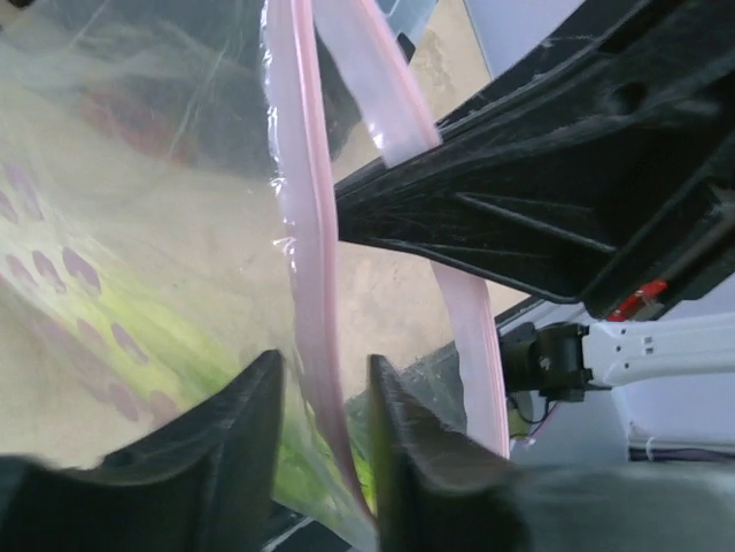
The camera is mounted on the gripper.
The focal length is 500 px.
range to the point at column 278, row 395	0.12 metres
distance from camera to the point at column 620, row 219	0.14 metres
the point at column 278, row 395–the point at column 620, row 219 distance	0.10 metres
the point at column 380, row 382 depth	0.11 metres
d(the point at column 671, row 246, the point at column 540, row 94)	0.05 metres
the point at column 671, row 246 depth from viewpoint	0.13 metres
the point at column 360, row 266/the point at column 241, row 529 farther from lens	The point at column 360, row 266
